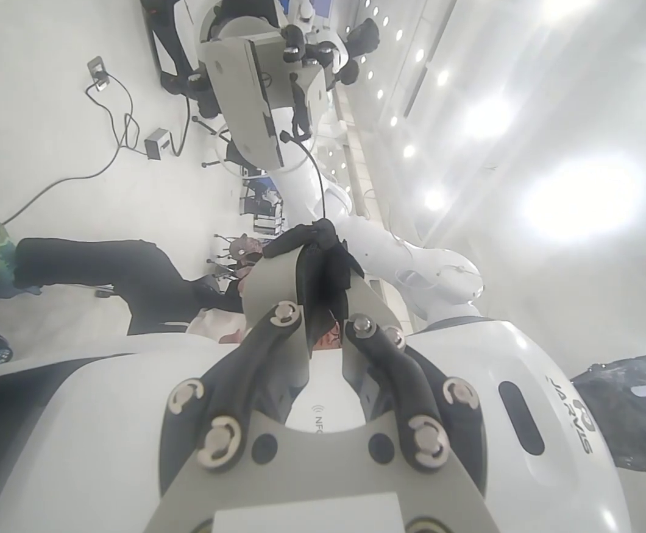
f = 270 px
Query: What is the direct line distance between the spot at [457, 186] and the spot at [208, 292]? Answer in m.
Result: Roughly 5.10 m.
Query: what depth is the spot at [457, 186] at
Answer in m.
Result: It's about 4.93 m away.
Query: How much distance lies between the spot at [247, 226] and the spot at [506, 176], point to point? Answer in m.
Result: Around 4.36 m.
